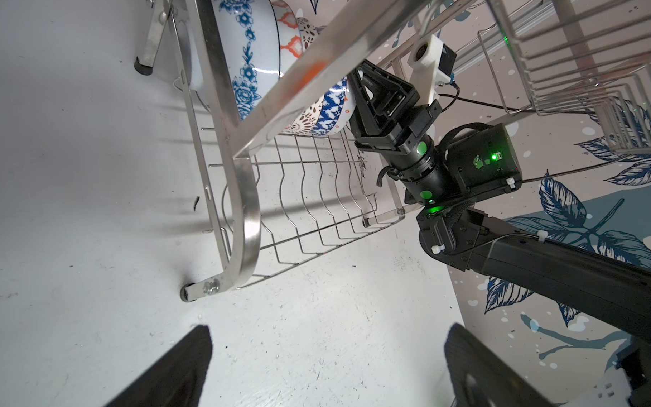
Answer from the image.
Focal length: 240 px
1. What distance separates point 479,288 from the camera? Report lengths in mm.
It's 680 mm away.
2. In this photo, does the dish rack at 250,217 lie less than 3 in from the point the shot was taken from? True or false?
False.
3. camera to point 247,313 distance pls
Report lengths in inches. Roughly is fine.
11 in.
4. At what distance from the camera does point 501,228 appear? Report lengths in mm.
It's about 288 mm away.
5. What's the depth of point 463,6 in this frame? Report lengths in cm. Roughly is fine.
Approximately 27 cm.
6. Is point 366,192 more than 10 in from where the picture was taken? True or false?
True.
